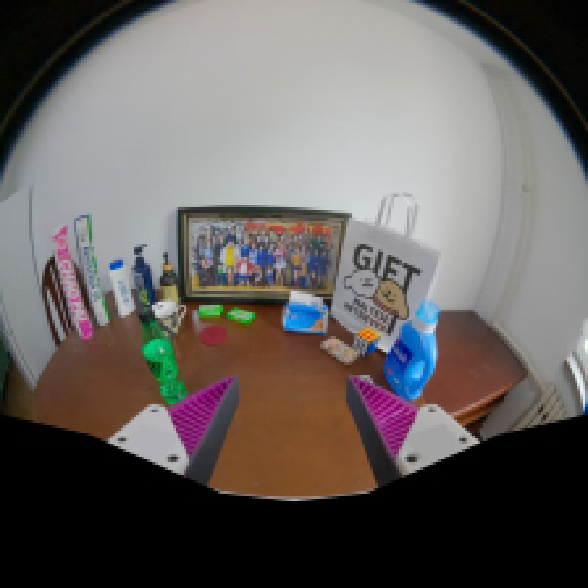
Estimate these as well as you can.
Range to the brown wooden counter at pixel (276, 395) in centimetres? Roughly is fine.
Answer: about 50 centimeters
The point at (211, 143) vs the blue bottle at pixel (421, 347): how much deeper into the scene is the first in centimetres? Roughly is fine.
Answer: about 20 centimeters
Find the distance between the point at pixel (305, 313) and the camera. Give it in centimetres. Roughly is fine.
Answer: about 72 centimeters
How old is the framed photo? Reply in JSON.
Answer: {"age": null, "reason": "The photo's age can't be told from the image"}
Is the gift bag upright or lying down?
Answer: Upright
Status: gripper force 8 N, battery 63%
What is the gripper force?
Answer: 8 N
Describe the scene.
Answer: A brown wooden table stands against a plain white wall, with a gripper reaching in from the near side. On it are a framed group photo, a white bag with cartoon dogs, several bottles, tall toothpaste-like boxes and some small colourful items. A chair back shows at the left.
